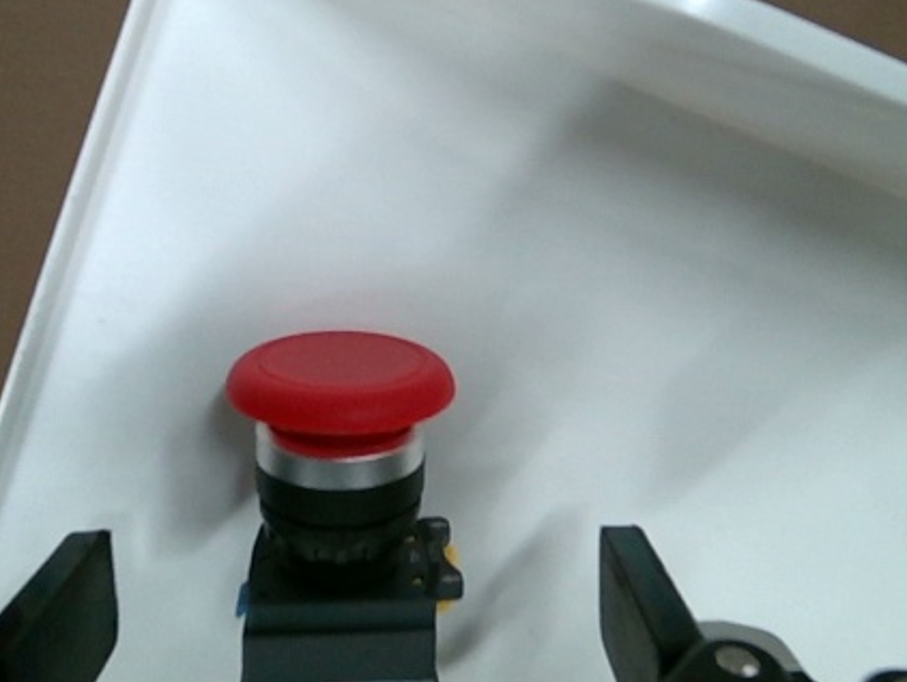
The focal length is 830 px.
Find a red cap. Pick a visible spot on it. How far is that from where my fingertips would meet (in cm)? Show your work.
Where the fingertips would meet: at (356, 543), depth: about 16.4 cm
Red cap: at (342, 392), depth: about 13.6 cm
Forward = object depth - fingertip depth = 13.6 - 16.4 = -2.8 cm
Right of the fingertips: about 0.0 cm
Down from the fingertips: about -3.5 cm
Distance = sqrt(forward^2 + right^2 + down^2) = sqrt((-2.8)^2 + 0.0^2 + (-3.5)^2) = 4.5 cm
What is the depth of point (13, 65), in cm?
28.7
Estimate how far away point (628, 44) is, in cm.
12.9
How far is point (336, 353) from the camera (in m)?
0.148
